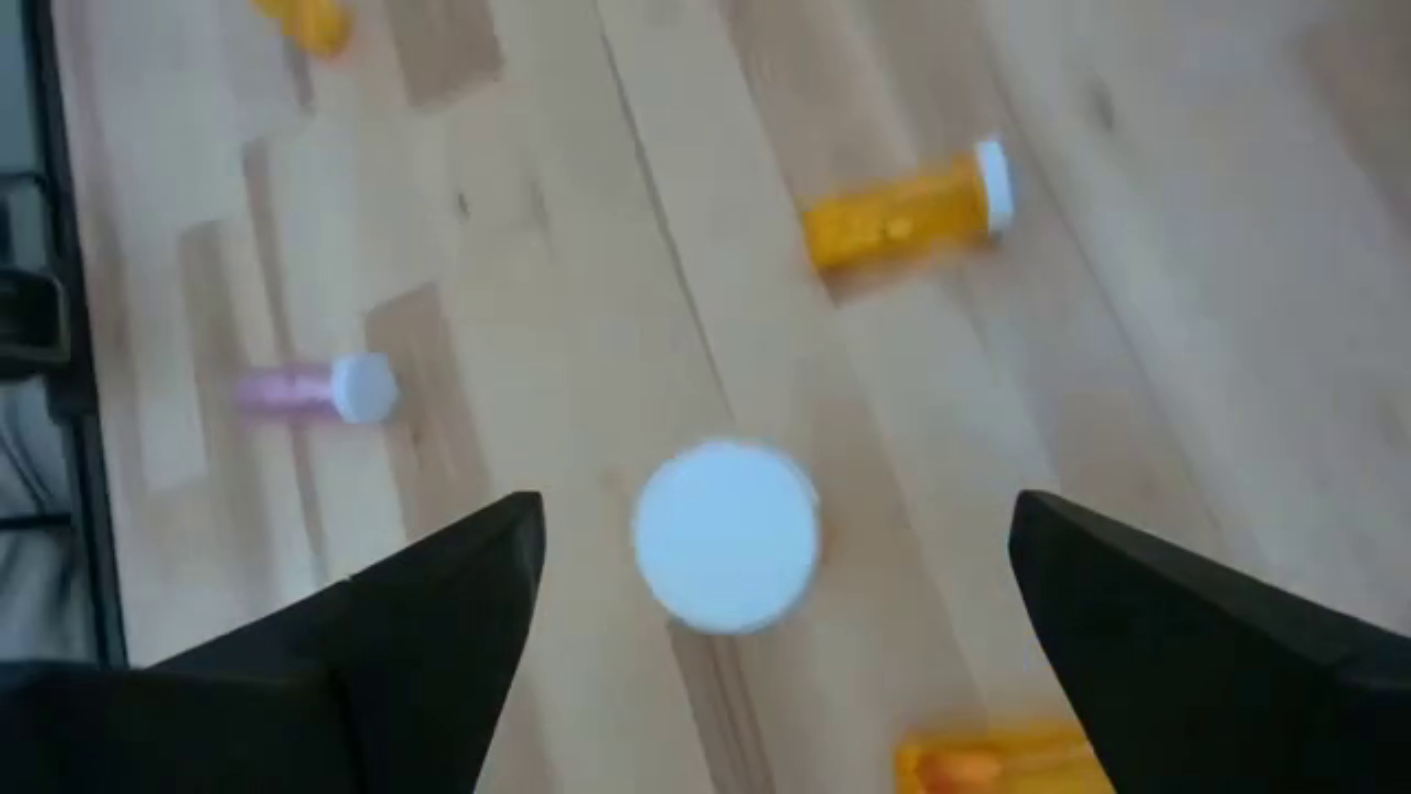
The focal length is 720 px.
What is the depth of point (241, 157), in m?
0.321
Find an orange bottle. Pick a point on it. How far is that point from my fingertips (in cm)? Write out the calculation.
Where the fingertips would meet: at (784, 524), depth ~ 10.9 cm
Orange bottle: at (949, 206), depth ~ 21.6 cm
Ahead = object depth - fingertip depth = 21.6 - 10.9 = 10.7 cm
Right of the fingertips ~ 6.0 cm
Down from the fingertips ~ -7.8 cm
Straight-line distance = sqrt(ahead**2 + right**2 + down**2) = sqrt(10.7**2 + 6.0**2 + (-7.8)**2) = 14.5 cm
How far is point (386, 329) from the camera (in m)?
0.285
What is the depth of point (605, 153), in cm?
27.0
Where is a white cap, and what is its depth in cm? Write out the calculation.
Pixel: (728, 503)
Opposite edges: (726, 440), (726, 631)
Span in pixels = 631 - 440 = 191 px
Physical span ~ 4.4 cm
Depth = focal length * physical span / span in pixels = 720 * 4.4 / 191 = 16.6 cm
